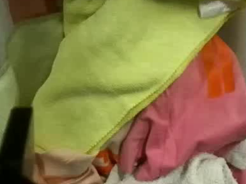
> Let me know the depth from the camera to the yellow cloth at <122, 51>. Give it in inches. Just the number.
15.5
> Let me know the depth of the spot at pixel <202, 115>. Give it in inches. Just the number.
16.5
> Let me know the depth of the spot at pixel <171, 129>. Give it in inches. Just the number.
16.8
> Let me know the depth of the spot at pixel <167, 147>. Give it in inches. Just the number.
16.6
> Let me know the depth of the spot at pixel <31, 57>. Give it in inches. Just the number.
17.5
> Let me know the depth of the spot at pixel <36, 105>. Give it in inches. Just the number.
16.5
